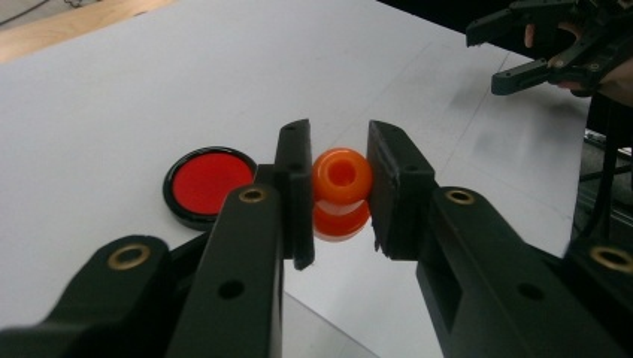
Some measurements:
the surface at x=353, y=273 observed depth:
213 mm
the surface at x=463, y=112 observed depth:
339 mm
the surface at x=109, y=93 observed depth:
293 mm
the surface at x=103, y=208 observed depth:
221 mm
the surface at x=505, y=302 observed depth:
50 mm
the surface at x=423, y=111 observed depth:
332 mm
